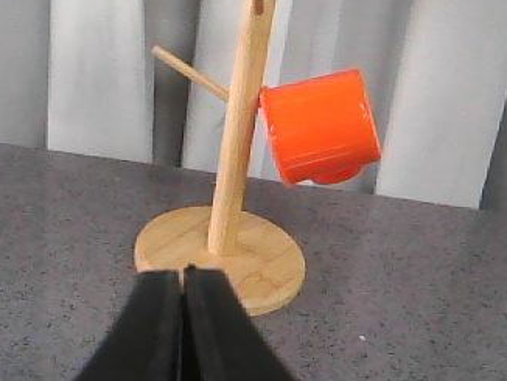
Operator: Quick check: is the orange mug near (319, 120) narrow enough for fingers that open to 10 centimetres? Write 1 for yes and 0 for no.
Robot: 1
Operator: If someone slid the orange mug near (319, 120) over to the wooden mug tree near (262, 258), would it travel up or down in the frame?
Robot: down
